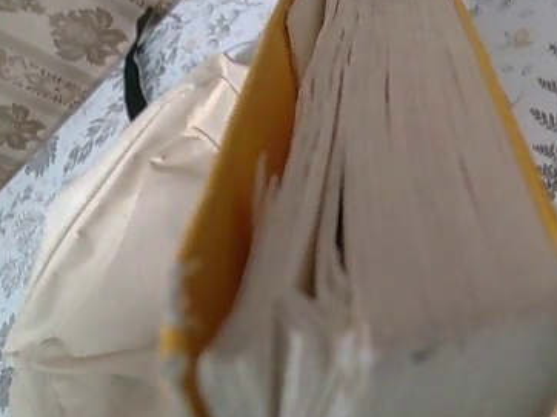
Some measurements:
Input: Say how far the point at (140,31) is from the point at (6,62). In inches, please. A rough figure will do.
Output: 5 inches
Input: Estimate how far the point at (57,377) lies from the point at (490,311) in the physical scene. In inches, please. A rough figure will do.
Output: 18 inches
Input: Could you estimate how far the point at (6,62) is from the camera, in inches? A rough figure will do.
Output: 24 inches
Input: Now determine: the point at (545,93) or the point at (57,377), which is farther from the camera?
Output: the point at (57,377)
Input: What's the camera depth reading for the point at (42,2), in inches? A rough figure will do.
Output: 22 inches
